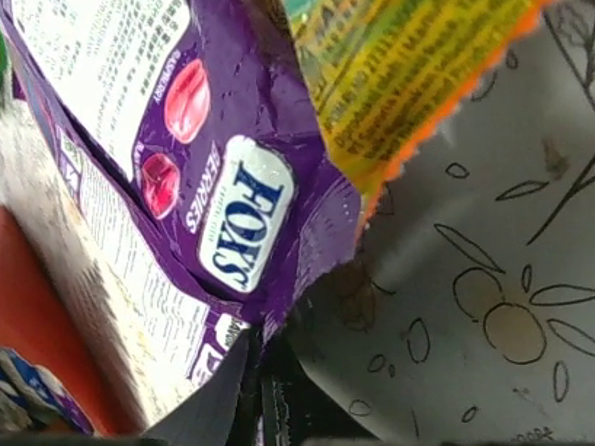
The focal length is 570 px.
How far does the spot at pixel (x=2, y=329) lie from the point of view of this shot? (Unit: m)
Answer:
0.275 m.
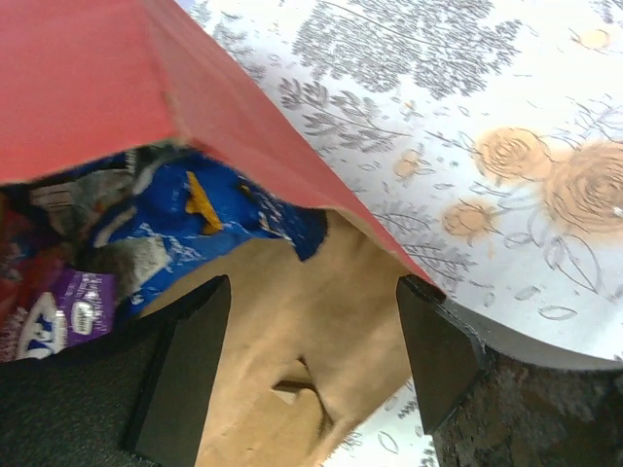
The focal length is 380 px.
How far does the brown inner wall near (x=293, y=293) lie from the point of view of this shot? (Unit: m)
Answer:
0.214 m.
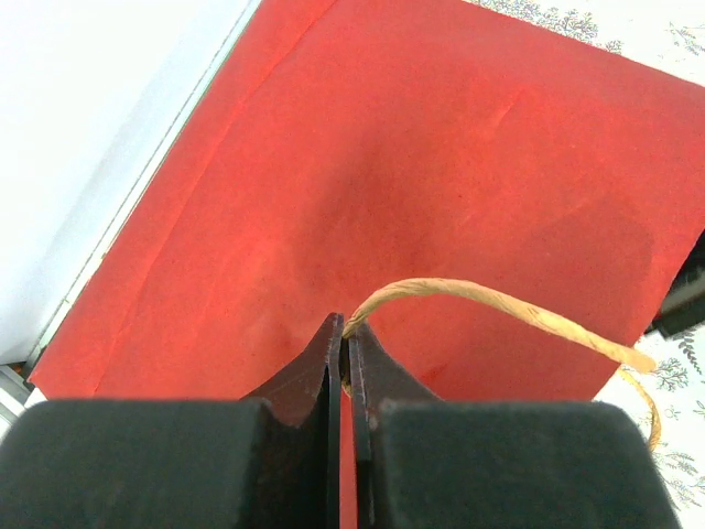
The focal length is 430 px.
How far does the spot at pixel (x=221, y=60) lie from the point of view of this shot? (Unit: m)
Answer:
0.449 m.
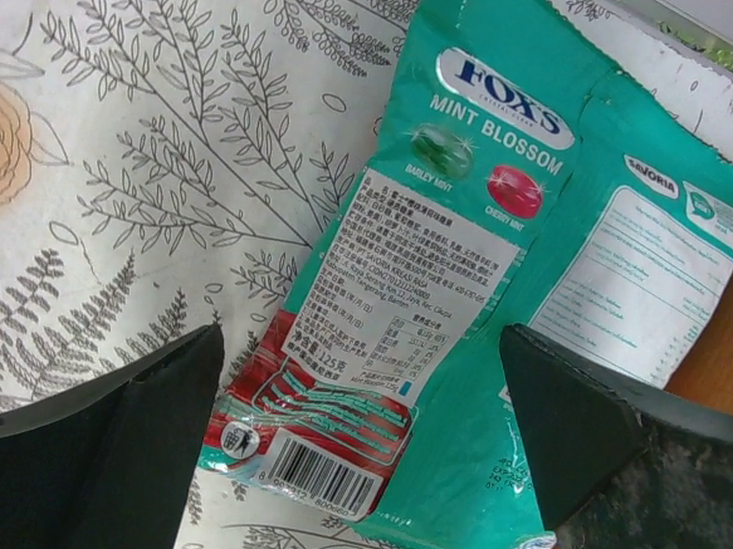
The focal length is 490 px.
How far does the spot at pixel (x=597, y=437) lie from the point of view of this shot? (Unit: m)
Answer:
0.088 m.
